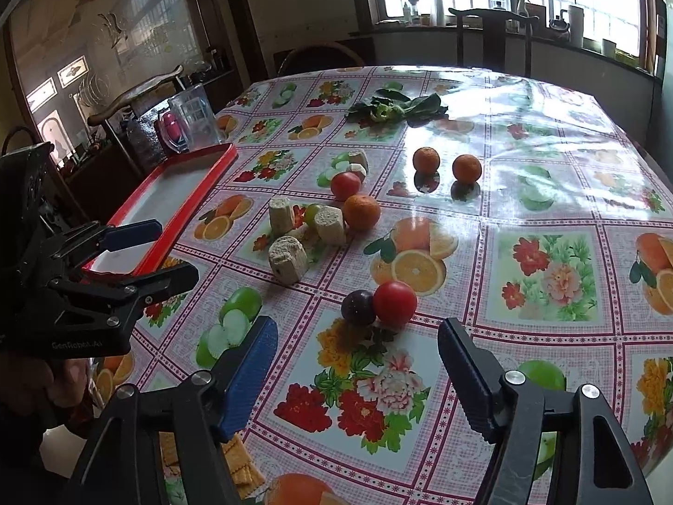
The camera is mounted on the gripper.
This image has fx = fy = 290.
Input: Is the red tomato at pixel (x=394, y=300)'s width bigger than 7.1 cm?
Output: No.
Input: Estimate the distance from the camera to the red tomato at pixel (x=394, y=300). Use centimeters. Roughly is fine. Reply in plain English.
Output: Roughly 19 cm from the viewpoint.
